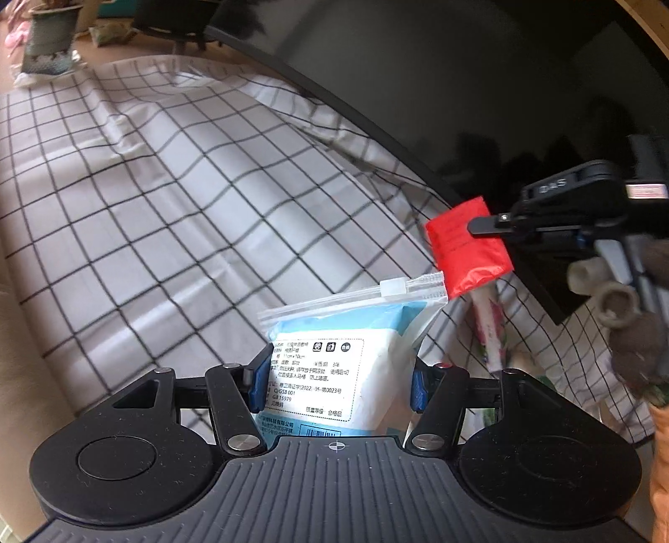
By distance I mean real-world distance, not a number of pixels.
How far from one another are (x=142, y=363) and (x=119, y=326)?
32 millimetres

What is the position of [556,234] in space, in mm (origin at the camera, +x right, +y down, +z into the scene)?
(181, -36, 208)

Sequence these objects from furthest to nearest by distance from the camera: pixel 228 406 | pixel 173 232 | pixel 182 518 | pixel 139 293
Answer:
pixel 173 232 > pixel 139 293 > pixel 228 406 > pixel 182 518

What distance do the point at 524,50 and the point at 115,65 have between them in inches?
23.69

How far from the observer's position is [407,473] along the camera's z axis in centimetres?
5.2

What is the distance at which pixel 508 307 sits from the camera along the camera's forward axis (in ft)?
1.455

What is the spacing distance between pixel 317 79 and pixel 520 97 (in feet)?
0.882

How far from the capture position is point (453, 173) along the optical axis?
1.174 feet

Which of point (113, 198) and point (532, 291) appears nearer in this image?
point (113, 198)

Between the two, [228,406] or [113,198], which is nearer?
[228,406]

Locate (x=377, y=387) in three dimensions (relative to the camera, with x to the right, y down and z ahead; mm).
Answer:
(14, 37, 100)

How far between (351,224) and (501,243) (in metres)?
0.148

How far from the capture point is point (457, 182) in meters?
0.360

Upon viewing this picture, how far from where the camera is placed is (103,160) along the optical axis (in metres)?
0.239

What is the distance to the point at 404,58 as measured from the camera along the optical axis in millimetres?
313

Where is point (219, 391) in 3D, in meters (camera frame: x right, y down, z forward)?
(-0.033, 0.033, 0.082)

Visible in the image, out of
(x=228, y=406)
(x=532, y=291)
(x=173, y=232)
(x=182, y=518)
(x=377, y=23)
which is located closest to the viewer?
(x=182, y=518)

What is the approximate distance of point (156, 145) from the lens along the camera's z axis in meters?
0.279

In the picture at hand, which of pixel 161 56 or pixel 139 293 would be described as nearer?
pixel 139 293

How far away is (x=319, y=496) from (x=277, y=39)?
1.652 ft

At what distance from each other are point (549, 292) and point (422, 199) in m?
0.240

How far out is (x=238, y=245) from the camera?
0.895 feet

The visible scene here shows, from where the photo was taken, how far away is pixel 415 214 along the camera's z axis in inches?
17.66
